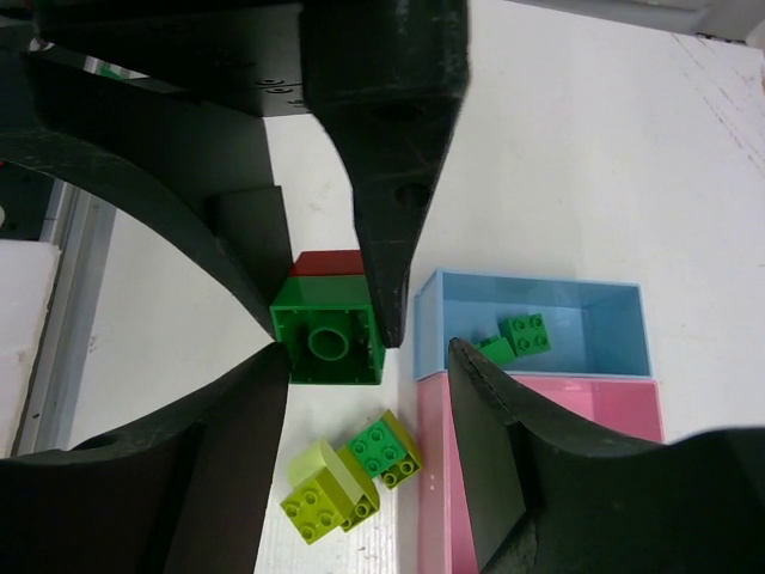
Is the pink tray at (623, 405) positioned to the left or right of the gripper in this frame?
right
Is the blue tray at (593, 319) positioned to the left or right of the gripper in this frame?
right
Along the gripper's pointing direction, how far is the fingertip plane from the blue tray at (593, 319)? Use centimeters. Just the number.
17
